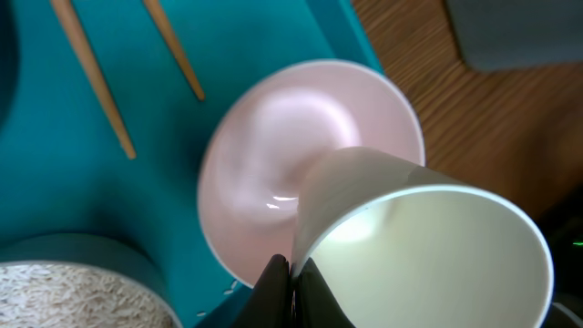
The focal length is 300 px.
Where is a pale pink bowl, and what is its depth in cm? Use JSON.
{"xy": [326, 106], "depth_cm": 16.0}
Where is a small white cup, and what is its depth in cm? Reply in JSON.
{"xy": [428, 251], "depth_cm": 13.3}
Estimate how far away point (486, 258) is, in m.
0.11
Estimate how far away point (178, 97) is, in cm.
15.3
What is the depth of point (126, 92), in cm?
14.4
